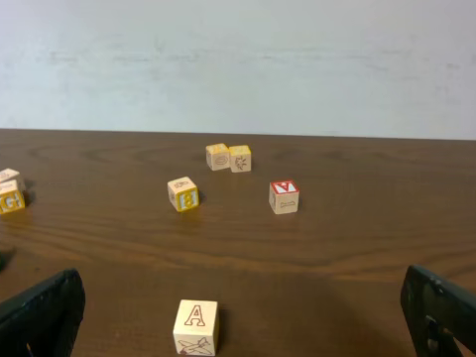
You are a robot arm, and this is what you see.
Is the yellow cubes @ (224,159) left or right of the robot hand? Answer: left
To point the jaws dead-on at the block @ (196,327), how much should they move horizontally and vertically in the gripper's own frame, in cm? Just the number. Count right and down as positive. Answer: (-2.9, 12.6)
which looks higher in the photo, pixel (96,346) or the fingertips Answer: the fingertips
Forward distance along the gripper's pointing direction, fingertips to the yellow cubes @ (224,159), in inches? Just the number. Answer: 15.0
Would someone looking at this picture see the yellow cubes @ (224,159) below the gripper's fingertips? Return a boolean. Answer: false
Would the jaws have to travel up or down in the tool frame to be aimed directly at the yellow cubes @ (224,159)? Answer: down
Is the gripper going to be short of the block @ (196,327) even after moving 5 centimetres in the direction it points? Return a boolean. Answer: true
